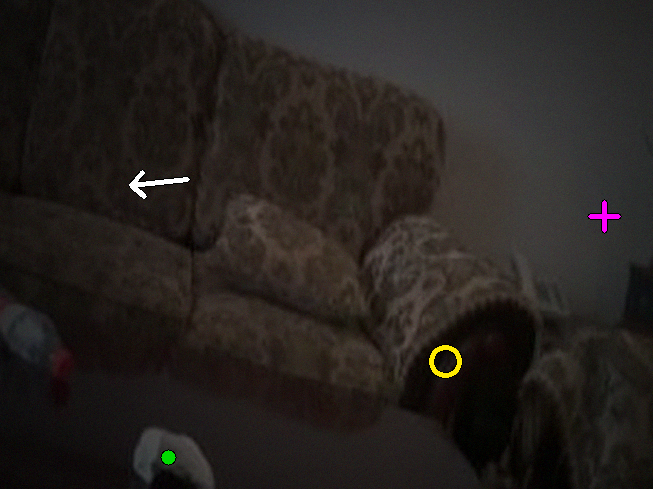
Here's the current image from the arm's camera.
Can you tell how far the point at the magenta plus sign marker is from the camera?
Approx. 2.79 m.
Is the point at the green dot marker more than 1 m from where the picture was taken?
No.
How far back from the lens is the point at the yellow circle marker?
Approx. 1.78 m.
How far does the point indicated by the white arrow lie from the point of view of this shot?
Approx. 2.11 m.
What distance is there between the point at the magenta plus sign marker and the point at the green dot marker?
Approx. 2.31 m.
